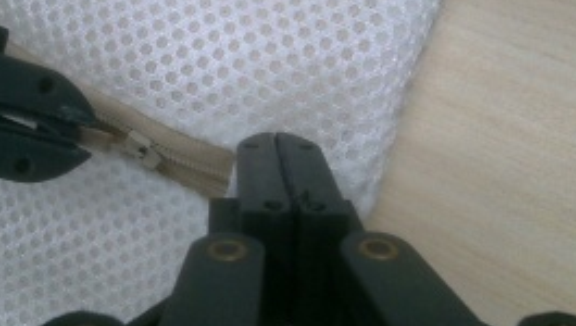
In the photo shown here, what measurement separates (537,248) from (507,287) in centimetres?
1.0

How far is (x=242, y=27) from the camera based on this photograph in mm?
106

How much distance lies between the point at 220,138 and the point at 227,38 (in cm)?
2.3

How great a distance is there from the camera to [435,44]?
0.352 feet

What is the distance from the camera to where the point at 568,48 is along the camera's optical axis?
105 millimetres

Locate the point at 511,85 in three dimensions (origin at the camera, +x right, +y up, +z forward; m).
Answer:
(0.047, 0.017, 0.107)

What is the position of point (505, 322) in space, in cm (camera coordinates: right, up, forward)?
(4.6, -3.4, 10.8)

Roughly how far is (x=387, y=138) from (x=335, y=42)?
0.078 ft

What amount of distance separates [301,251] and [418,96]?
53 millimetres

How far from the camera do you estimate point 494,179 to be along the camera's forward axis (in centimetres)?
10.7

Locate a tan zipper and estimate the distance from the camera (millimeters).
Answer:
(201, 161), 110 millimeters

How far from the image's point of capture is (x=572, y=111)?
0.347ft

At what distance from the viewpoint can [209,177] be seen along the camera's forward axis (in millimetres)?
109

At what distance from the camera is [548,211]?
107mm

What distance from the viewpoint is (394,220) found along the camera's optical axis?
10.9 cm
